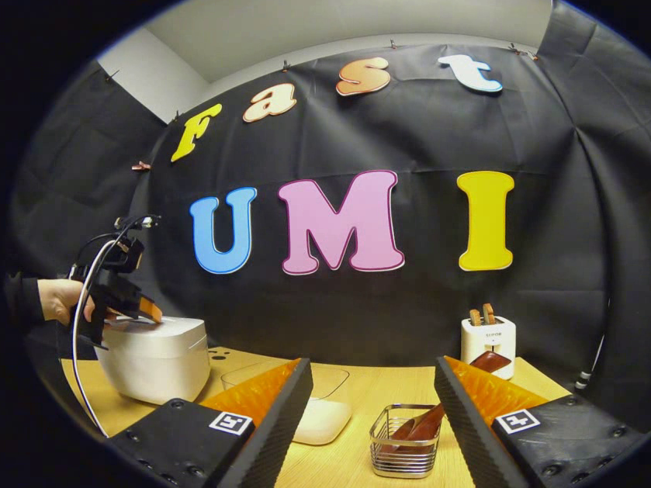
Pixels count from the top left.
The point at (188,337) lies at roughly 43.7 centimeters from the camera.
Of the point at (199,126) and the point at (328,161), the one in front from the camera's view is the point at (328,161).
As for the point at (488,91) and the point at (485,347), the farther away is the point at (488,91).
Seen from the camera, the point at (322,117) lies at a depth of 72.5 centimeters.
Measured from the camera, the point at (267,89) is 81.4 centimeters away.
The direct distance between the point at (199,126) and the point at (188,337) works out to 100.0 centimeters.
